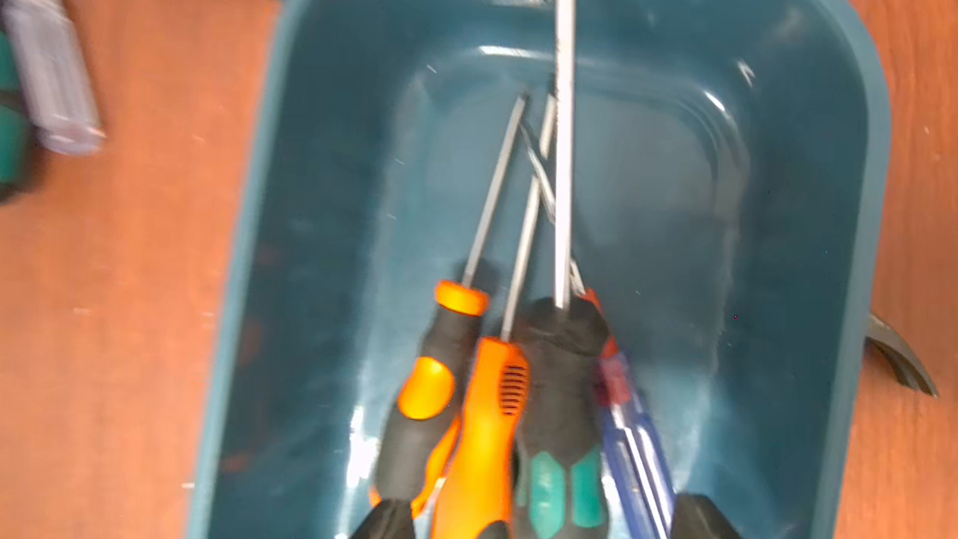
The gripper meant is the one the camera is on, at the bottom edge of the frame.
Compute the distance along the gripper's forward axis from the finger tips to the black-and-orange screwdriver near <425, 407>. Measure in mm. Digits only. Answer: 67
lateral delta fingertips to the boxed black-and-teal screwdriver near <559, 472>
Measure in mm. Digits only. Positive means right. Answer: 1
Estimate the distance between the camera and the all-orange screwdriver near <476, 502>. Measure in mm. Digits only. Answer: 158
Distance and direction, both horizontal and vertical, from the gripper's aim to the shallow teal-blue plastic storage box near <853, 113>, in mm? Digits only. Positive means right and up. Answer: (76, 59)
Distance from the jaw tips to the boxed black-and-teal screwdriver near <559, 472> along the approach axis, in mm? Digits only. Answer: 50
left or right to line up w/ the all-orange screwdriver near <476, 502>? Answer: left
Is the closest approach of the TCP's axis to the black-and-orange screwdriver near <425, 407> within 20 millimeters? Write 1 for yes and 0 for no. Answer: 0
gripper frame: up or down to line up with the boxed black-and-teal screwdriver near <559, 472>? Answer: down
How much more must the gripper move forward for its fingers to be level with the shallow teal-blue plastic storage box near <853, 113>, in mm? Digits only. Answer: 69
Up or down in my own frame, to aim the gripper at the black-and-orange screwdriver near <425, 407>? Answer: down
